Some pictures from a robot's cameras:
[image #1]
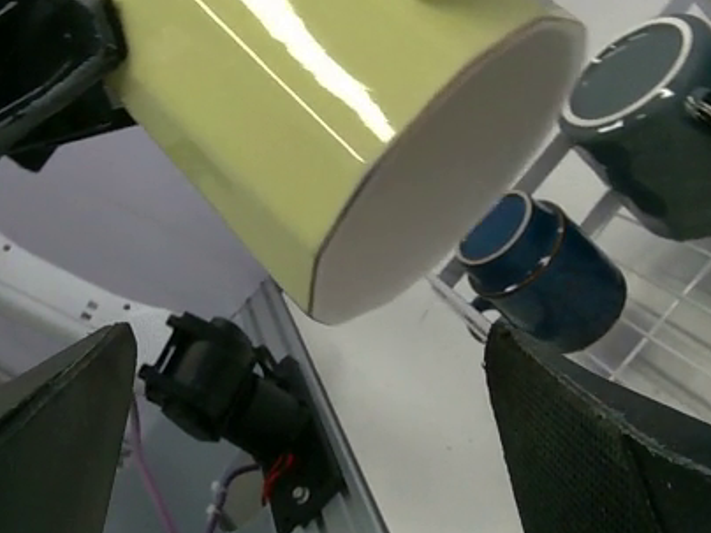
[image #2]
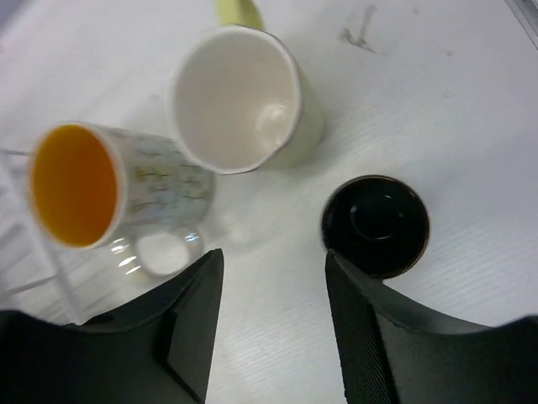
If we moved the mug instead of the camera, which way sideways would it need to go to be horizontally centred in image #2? Right.
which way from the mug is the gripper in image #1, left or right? Left.
